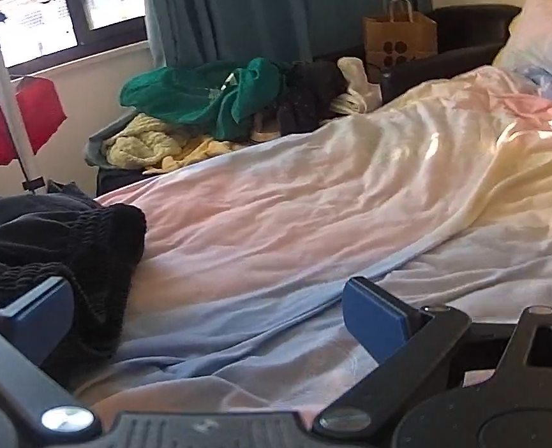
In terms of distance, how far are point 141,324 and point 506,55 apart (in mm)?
1080

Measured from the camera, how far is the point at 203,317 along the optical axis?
0.44 meters

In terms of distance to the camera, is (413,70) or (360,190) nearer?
(360,190)

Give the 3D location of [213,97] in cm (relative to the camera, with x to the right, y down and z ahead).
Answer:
(-21.8, -45.0, 163.2)

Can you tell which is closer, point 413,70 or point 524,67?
point 524,67

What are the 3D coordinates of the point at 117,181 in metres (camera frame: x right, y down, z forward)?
(-0.520, -0.138, 1.503)

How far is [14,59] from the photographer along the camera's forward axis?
171.6cm

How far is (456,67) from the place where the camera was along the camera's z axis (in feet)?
4.23

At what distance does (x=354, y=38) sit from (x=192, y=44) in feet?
2.35

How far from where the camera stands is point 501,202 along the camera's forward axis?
1.725ft

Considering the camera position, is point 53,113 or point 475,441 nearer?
point 475,441

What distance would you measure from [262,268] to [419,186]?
24.4 cm

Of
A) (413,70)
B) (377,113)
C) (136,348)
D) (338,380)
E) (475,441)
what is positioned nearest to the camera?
(475,441)

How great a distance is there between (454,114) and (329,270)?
0.47m

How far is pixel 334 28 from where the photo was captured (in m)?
1.90

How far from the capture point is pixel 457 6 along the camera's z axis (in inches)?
70.65

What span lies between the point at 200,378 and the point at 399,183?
406 mm

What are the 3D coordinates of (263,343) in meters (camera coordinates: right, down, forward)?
(-0.009, 0.100, 0.389)

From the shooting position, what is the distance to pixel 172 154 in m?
1.52

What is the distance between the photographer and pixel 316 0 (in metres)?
1.83

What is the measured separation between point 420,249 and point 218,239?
9.73 inches

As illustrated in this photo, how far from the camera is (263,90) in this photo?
1.45 metres

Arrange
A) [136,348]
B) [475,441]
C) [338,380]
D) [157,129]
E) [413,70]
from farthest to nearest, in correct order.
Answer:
[157,129], [413,70], [136,348], [338,380], [475,441]
